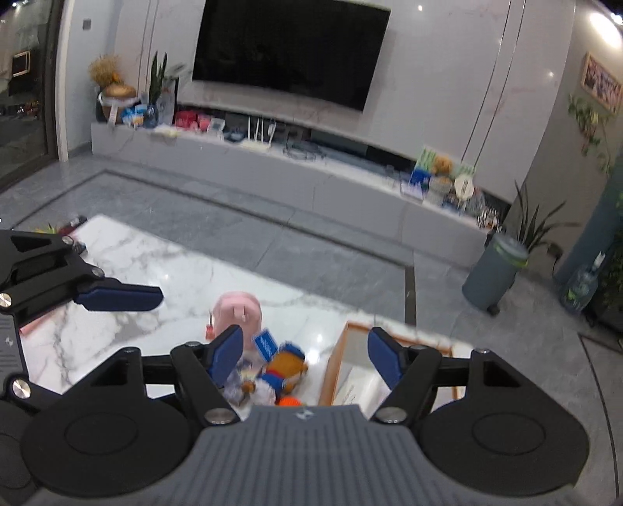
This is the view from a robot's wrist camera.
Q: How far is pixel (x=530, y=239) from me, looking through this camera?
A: That's 60.8 in.
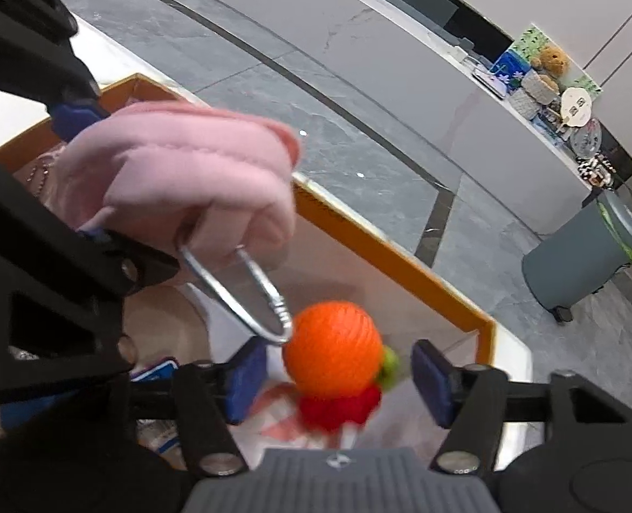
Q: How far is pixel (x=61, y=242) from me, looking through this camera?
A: That's 3.1 in.
